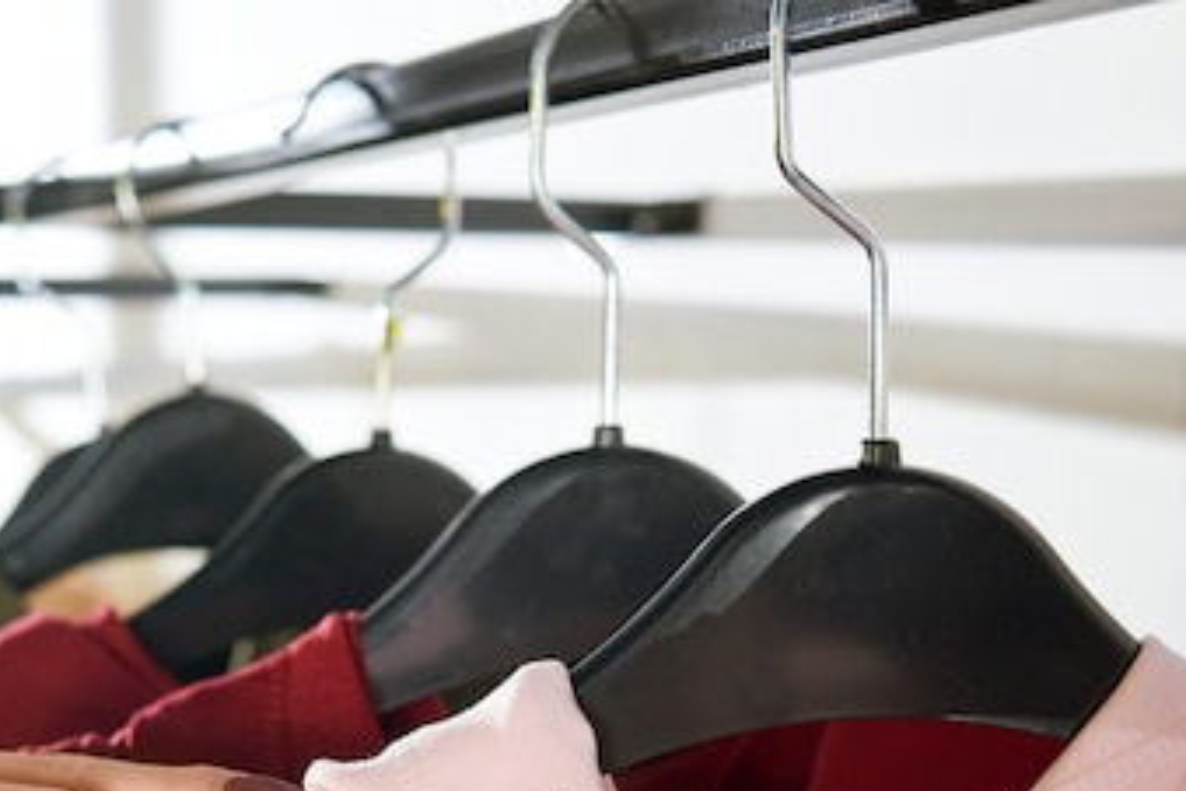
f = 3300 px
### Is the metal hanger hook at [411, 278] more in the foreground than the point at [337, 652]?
no

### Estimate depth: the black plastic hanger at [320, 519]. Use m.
The camera is 0.935 metres from the black plastic hanger at [320, 519].

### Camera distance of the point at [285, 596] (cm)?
The point at [285, 596] sits about 93.7 centimetres away.

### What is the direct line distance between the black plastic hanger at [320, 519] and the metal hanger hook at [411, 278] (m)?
~0.080 metres

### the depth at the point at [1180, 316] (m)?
Roughly 0.888 metres from the viewpoint.

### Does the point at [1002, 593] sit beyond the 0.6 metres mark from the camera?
yes

